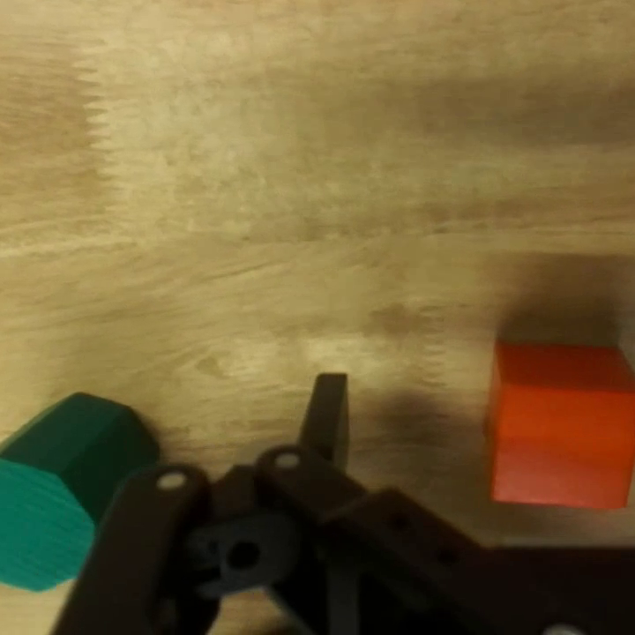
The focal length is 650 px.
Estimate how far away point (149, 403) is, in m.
0.19
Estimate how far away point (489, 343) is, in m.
0.17
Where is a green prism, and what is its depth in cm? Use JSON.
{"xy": [26, 520], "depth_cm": 16.0}
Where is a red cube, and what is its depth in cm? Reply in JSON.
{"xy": [564, 442], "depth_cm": 14.7}
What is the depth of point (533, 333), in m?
0.17
